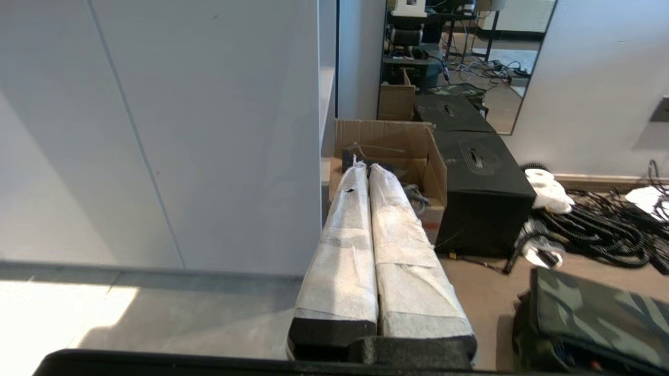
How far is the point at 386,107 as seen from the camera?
1.224m

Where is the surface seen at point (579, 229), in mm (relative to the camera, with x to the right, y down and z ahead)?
(807, 119, 1107)

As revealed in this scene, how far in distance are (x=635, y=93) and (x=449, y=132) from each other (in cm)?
62.8

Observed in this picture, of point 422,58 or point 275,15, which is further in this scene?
point 422,58

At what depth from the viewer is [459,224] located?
0.999 m

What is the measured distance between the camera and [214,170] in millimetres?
680

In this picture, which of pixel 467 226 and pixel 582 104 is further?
pixel 582 104

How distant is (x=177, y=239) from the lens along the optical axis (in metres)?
0.807

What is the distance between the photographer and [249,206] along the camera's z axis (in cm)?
72.9

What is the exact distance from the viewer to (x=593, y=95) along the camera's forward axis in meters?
1.149

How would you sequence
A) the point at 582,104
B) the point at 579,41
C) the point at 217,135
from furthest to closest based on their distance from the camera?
the point at 582,104 > the point at 579,41 > the point at 217,135

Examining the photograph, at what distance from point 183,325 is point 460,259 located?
817 millimetres

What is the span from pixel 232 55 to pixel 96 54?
234 mm

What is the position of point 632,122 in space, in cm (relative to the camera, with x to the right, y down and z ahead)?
(106.6, -25.5, 120.3)

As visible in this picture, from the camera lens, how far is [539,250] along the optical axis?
3.522ft

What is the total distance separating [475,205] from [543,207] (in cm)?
36.0

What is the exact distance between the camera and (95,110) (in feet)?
2.041

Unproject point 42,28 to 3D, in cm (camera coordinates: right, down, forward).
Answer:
(-47.2, -26.7, 54.3)

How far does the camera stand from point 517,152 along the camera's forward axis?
1.291 m

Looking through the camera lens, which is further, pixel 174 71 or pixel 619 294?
pixel 619 294

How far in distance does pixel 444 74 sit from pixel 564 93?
0.421 metres

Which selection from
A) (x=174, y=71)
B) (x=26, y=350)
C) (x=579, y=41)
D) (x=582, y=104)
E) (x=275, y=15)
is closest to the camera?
(x=275, y=15)

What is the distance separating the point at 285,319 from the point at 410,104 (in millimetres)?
914
